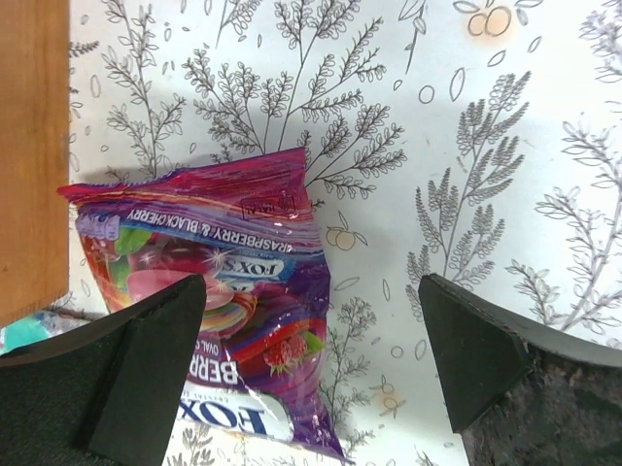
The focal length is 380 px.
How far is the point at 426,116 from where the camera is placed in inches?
5.77

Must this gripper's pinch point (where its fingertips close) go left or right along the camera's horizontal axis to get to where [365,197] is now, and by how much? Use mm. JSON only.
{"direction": "right", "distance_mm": 23}

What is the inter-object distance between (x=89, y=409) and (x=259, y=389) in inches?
4.24

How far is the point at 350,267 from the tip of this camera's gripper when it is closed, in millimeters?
33

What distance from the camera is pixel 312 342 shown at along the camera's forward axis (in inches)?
6.96

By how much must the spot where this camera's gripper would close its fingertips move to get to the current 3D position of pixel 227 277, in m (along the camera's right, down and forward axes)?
(-0.038, -0.001, 0.020)

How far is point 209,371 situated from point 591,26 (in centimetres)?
20.2

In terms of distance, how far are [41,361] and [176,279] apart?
105 millimetres

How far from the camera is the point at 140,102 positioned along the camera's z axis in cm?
18.3

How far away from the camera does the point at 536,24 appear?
0.417 feet

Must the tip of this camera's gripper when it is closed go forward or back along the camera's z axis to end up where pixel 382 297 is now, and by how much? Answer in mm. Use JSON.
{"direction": "forward", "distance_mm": 27}

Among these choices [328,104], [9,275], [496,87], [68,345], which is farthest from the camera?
[9,275]

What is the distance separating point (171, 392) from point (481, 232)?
12.8cm

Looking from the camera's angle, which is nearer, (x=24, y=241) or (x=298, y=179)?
(x=298, y=179)

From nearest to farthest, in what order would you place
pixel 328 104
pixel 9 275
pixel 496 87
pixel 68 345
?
1. pixel 68 345
2. pixel 496 87
3. pixel 328 104
4. pixel 9 275

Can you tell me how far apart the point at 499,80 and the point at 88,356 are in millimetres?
150

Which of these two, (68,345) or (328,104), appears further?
(328,104)

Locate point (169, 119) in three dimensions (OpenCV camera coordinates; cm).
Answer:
(-6.9, -5.6, 18.1)

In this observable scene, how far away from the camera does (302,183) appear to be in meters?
0.16

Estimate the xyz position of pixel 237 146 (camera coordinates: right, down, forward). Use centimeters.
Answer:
(-3.5, -4.2, 17.4)

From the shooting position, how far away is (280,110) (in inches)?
6.42

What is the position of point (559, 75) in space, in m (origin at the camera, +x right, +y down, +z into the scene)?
(0.084, -0.056, 0.130)

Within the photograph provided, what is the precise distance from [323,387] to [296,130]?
0.440 feet

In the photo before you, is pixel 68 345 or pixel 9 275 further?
pixel 9 275

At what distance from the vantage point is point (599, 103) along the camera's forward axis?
0.422ft

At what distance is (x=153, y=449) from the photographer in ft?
0.34

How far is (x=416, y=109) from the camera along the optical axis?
0.481 ft
